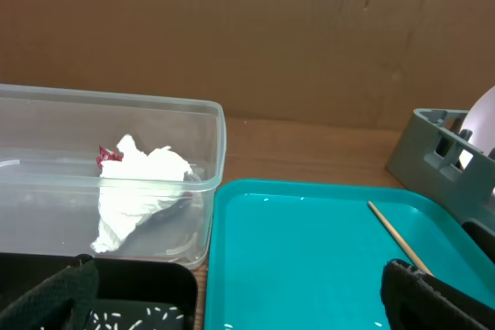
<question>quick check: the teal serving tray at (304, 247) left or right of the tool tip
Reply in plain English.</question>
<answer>Relative to the gripper, the teal serving tray is on the right.</answer>
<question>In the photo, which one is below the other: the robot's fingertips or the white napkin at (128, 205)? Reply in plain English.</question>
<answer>In the photo, the robot's fingertips are below the white napkin at (128, 205).</answer>
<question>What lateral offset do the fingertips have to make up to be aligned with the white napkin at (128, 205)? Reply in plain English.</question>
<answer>The TCP must translate sideways to align with the white napkin at (128, 205), by 11.0cm left.</answer>
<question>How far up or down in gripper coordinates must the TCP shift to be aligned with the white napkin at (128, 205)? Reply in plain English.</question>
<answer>In the end effector's frame, the vertical correction needed to align with the white napkin at (128, 205) is 9.1cm down.</answer>
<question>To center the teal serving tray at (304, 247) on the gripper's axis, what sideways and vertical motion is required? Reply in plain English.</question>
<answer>To line the gripper up with the teal serving tray at (304, 247) in its own frame, it should move 7.0cm right and 15.1cm down.</answer>
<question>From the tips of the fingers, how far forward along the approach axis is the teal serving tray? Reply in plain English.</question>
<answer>The along-axis distance from the fingertips to the teal serving tray works out to 18.3cm.</answer>
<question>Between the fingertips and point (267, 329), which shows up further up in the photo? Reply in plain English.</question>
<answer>In the photo, the fingertips appear further up.</answer>
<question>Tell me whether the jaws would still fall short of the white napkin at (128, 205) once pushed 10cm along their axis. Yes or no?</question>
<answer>yes</answer>
